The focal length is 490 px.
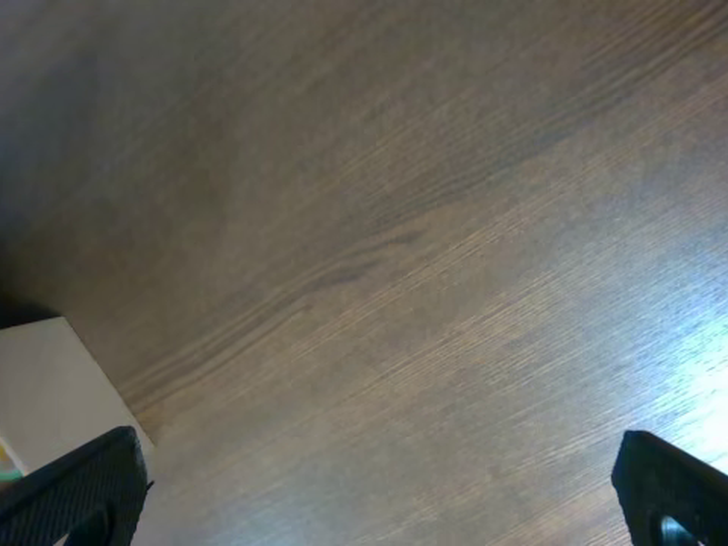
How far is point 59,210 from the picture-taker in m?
0.41

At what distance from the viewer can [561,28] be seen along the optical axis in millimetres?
319

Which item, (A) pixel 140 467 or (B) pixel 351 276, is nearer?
(A) pixel 140 467

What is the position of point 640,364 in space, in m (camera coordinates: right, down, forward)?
(0.190, 0.063, 0.328)

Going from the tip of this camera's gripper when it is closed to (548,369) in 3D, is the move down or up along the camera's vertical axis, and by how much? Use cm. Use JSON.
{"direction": "down", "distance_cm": 3.3}

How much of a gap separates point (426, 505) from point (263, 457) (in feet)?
0.44

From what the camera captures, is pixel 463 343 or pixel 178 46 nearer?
pixel 463 343

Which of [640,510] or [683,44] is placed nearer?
[640,510]

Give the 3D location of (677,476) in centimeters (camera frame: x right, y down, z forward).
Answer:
(4.9, 3.2, 7.4)

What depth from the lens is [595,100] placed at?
319 millimetres

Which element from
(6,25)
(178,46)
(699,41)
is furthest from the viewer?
(6,25)

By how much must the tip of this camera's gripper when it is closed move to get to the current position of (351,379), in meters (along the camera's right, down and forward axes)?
(-0.013, 0.046, 0.277)

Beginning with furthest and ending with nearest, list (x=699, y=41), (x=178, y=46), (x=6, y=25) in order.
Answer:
1. (x=6, y=25)
2. (x=178, y=46)
3. (x=699, y=41)

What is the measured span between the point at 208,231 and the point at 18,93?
20.0cm

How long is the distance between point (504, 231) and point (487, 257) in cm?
2.1

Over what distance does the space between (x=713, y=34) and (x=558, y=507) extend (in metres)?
0.34

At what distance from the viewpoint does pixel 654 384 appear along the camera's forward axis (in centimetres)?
32.7

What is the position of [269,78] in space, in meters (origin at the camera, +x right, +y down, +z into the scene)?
(-0.069, -0.144, 0.364)

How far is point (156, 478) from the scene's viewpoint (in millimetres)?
415

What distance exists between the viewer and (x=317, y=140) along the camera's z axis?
1.182 ft

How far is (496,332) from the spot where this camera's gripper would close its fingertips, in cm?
26.7

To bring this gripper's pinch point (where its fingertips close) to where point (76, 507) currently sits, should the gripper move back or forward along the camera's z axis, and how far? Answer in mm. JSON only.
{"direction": "back", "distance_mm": 19}

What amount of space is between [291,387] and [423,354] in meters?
0.11

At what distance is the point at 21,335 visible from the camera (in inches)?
14.57

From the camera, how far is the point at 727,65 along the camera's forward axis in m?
0.30

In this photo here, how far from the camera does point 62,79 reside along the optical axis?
1.311 feet

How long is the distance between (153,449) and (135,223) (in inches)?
7.34
